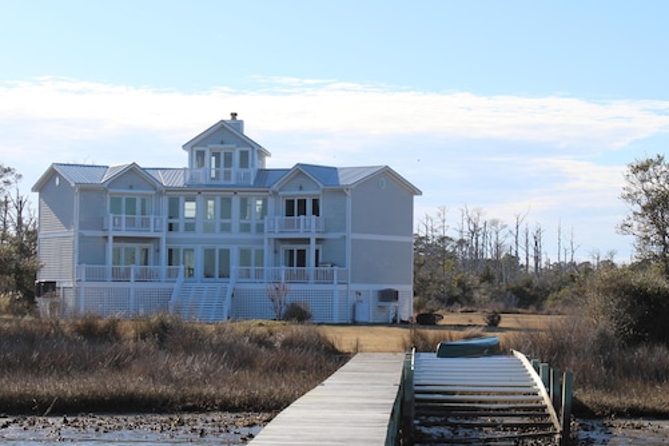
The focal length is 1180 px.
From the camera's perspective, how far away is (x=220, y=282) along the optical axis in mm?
59100

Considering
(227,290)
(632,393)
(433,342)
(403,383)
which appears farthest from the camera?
(227,290)

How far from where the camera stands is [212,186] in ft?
200

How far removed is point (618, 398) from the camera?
2778 cm

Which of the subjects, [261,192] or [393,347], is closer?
[393,347]

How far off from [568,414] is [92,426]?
949cm

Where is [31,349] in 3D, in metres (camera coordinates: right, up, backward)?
(-7.83, -3.26, -30.33)

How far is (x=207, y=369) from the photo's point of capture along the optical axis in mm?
29525

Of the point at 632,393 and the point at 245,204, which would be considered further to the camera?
the point at 245,204

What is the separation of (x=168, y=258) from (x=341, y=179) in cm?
997

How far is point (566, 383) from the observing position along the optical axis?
2232 cm

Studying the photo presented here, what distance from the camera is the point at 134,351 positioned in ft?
103

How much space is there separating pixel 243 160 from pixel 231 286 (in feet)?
25.6

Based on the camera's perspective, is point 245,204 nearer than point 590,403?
No

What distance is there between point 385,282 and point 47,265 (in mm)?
17633

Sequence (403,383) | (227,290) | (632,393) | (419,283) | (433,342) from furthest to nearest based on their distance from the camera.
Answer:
(419,283) > (227,290) > (433,342) > (632,393) > (403,383)

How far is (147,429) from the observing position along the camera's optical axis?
77.9 feet

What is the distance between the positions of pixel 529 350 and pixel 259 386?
8.29 meters

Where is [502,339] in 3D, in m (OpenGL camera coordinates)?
(4.99, -3.47, -35.21)

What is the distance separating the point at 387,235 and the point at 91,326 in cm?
2938

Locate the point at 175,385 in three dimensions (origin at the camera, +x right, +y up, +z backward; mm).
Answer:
(-3775, -3855, -27976)

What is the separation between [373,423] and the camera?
57.0 ft

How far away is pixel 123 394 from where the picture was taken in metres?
26.9
